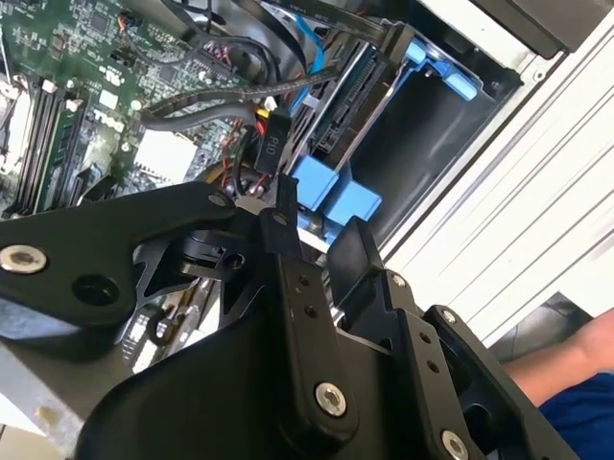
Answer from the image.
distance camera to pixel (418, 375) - 8.1 centimeters
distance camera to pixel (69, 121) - 31.7 centimeters
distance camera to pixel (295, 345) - 7.1 centimeters
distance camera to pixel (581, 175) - 36.0 centimeters
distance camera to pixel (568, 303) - 60.1 centimeters
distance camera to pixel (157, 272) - 10.0 centimeters
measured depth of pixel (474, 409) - 9.8 centimeters
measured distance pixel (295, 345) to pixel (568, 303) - 68.4 centimeters
